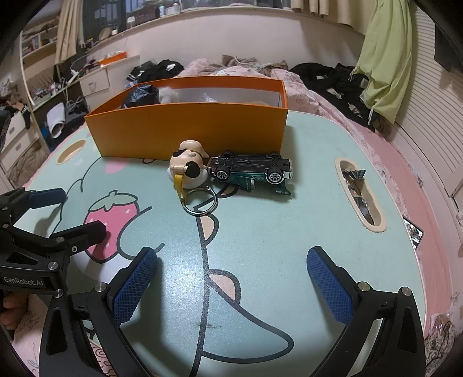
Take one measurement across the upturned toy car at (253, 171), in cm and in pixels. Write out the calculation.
Real size: about 7.4 cm
Opposite edges: (209, 167), (292, 175)
Apparent size = sqrt((292 - 209)^2 + (175 - 167)^2) = 83 px
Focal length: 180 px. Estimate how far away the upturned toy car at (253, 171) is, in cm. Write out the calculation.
Depth = focal length * real size / apparent size = 180 * 7.4 / 83 = 16.0 cm
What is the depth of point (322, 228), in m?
0.133
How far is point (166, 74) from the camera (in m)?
1.014
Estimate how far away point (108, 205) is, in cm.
15.1
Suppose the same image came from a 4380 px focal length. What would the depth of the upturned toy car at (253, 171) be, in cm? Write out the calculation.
Depth = focal length * real size / apparent size = 4380 * 7.4 / 83 = 390.5 cm
